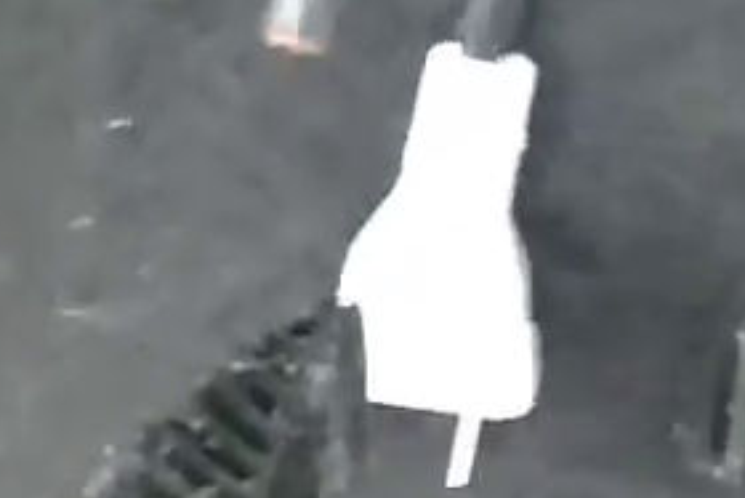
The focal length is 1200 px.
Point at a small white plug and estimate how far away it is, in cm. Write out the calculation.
Location: (450, 246)
Endpoints: (436, 46), (439, 411)
Apparent span = √((439 - 436)² + (411 - 46)²) = 365 px
Real span ≈ 3.8 cm
Depth = focal length × real span / apparent span = 1200 × 3.8 / 365 = 12.5 cm
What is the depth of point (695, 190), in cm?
12.8
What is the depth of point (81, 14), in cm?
12.3
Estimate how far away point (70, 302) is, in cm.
14.2
